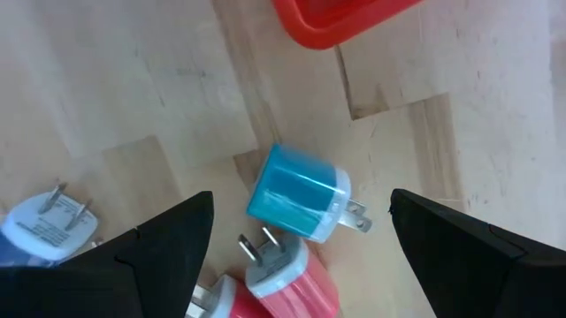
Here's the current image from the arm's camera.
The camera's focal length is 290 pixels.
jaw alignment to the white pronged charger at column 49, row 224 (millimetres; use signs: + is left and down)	(+114, +16)
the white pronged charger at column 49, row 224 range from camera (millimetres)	126
